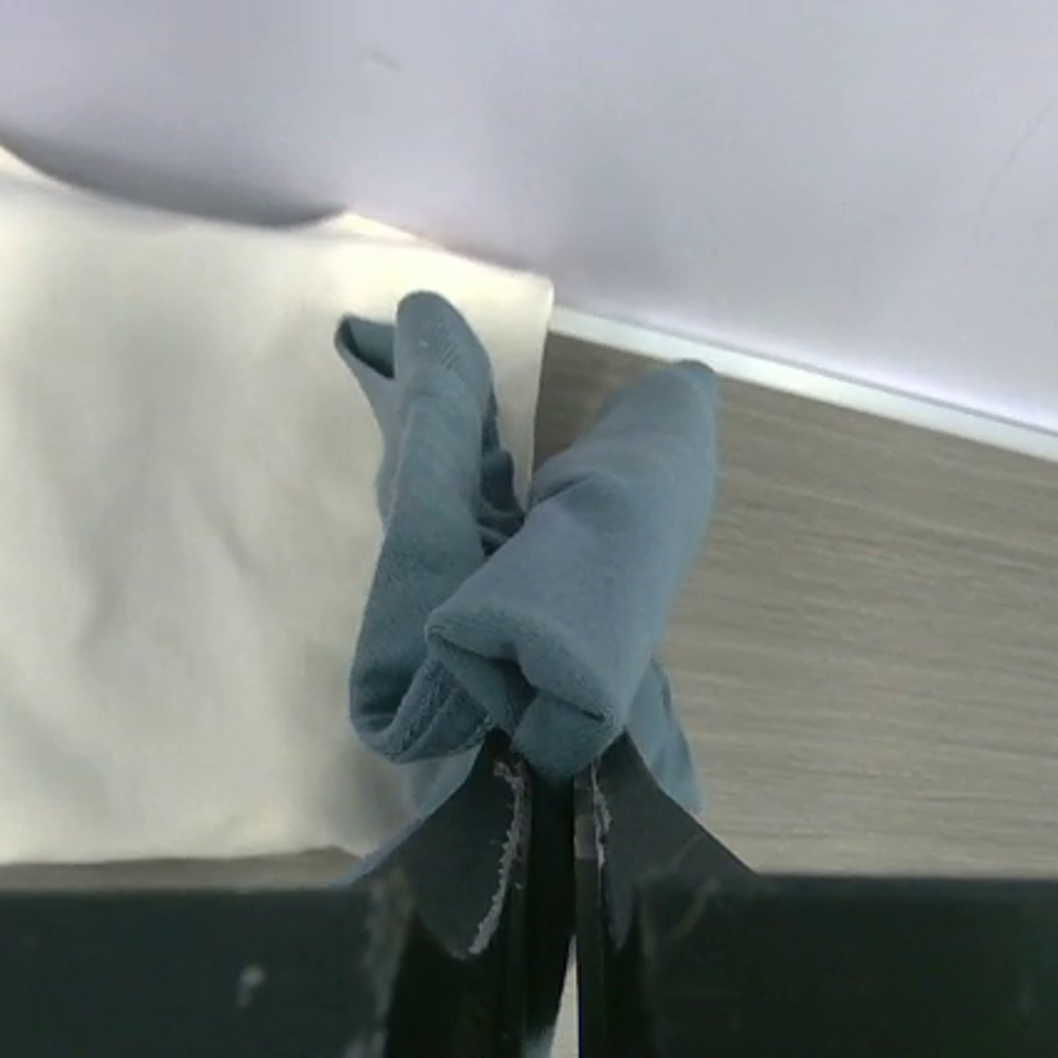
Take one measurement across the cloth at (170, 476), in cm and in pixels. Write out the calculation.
Physical size ≈ 21.6 cm
Edges: (170, 214), (170, 855)
Size in pixels = 855 - 214 = 641 px
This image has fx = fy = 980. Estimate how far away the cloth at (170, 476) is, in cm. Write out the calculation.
Depth = focal length · physical size / size in pixels = 980 · 21.6 / 641 = 33.0 cm
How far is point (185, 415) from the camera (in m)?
0.326
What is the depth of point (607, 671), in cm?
12.0
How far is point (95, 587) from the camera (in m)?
0.315
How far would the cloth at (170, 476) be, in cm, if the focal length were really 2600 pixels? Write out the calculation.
Depth = focal length · physical size / size in pixels = 2600 · 21.6 / 641 = 87.6 cm
